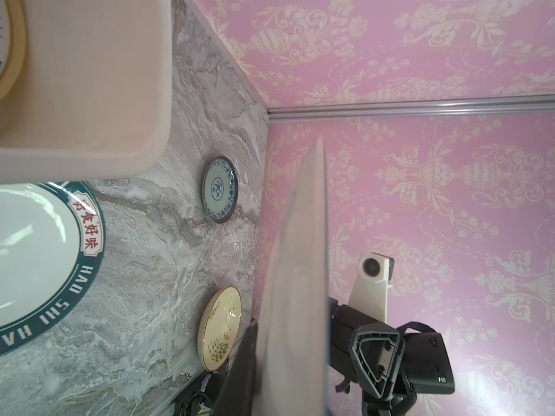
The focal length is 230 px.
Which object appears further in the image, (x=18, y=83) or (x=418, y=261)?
(x=418, y=261)

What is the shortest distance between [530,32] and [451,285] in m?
0.589

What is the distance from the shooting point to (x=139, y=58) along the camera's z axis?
168mm

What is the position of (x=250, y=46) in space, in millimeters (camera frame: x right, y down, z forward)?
(-69, -377, 575)

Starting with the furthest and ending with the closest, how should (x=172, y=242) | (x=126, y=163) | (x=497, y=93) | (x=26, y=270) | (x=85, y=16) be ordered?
(x=497, y=93) → (x=172, y=242) → (x=26, y=270) → (x=85, y=16) → (x=126, y=163)

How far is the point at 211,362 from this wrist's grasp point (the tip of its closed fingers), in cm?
57.0

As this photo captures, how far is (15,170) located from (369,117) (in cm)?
87.5

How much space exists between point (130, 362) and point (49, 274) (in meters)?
0.197

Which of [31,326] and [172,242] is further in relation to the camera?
[172,242]

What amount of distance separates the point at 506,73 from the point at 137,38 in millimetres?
822

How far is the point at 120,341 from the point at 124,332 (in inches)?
0.46

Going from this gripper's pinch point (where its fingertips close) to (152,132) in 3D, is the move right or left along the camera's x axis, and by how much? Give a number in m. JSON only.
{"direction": "left", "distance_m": 0.088}

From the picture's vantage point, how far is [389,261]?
299 millimetres

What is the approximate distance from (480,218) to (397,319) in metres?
0.369

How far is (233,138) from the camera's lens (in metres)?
0.622

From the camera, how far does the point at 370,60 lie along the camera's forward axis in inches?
23.32

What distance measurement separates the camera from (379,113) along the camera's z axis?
786 millimetres

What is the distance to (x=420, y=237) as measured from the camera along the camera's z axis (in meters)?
0.737

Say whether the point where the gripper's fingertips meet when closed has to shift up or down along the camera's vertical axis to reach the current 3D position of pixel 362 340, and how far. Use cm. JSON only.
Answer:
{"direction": "down", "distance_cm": 7.4}

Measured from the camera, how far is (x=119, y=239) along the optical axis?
0.335 m

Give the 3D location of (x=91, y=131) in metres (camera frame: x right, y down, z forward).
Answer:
(-0.148, -0.057, 0.179)

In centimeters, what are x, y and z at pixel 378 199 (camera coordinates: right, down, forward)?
(33.3, -2.6, 78.1)

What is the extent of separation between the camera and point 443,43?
520 mm

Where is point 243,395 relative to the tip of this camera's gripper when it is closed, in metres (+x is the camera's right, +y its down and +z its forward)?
(-0.006, -0.001, -0.030)

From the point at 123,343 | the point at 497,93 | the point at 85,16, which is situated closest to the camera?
the point at 85,16

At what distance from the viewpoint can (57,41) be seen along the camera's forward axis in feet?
0.614

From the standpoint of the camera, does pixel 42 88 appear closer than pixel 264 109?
Yes
